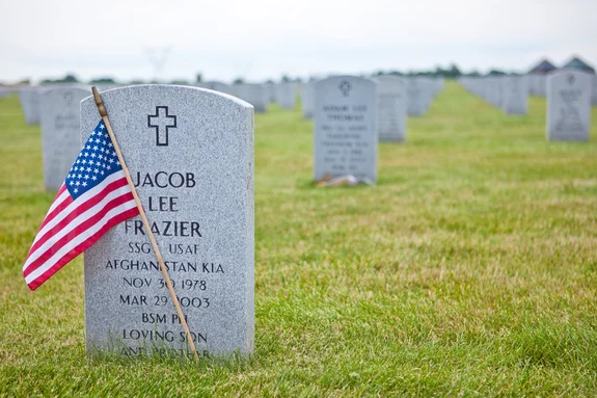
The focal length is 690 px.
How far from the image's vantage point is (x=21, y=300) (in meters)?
5.25

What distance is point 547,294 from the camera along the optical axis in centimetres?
486

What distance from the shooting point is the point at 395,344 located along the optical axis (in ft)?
13.2

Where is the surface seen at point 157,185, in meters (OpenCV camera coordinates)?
(-0.79, -0.08, 3.83)

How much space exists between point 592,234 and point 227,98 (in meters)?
4.62

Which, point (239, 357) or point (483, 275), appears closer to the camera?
point (239, 357)

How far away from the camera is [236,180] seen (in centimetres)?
374

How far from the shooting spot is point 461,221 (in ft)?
24.7

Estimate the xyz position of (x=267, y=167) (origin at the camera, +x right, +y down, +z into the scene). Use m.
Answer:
(-0.61, -0.61, 13.41)

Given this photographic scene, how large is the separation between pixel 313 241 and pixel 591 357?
3420 millimetres

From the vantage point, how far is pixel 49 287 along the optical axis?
5.63m

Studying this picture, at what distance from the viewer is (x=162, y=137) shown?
3800 millimetres

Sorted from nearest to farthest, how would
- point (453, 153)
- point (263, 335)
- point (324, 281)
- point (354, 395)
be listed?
point (354, 395) → point (263, 335) → point (324, 281) → point (453, 153)

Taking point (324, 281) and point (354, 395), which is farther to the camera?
point (324, 281)

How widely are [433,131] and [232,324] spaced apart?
60.3ft

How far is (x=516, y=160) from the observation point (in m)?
13.3

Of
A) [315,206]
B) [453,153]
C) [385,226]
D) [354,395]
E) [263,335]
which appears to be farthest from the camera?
[453,153]

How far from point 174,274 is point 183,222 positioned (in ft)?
0.99

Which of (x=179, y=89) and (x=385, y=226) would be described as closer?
(x=179, y=89)

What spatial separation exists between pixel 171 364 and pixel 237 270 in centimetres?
63

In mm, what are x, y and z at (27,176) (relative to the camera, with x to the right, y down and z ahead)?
(-4991, -421, 12604)

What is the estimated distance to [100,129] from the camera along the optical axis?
12.6 feet

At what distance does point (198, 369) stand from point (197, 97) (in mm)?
1483
